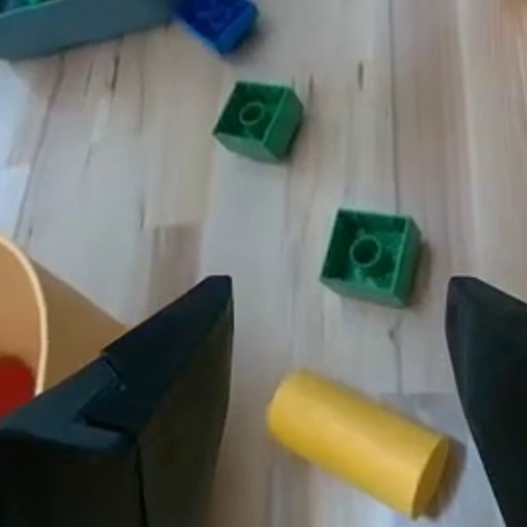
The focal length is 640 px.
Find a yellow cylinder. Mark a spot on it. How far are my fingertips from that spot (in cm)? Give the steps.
Where the fingertips would meet: at (345, 307), depth ≈ 11.0 cm
Yellow cylinder: at (354, 439), depth ≈ 22.0 cm
Forward = object depth − fingertip depth = 22.0 − 11.0 = 11.0 cm
Right of the fingertips ≈ 1.4 cm
Down from the fingertips ≈ 6.6 cm
Straight-line distance = √(forward² + right² + down²) = √(11.0² + 1.4² + 6.6²) = 12.9 cm
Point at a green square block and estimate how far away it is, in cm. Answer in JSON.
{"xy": [370, 254], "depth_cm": 26.4}
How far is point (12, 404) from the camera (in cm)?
29.1
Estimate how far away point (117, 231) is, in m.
0.35
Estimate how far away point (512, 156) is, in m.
0.27
